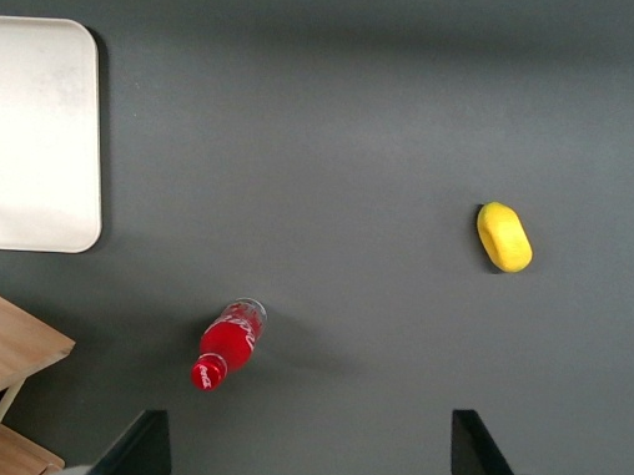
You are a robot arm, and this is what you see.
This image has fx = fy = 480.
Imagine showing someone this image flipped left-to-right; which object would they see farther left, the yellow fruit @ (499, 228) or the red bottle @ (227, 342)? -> the yellow fruit
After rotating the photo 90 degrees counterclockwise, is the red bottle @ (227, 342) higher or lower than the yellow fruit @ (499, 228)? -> lower
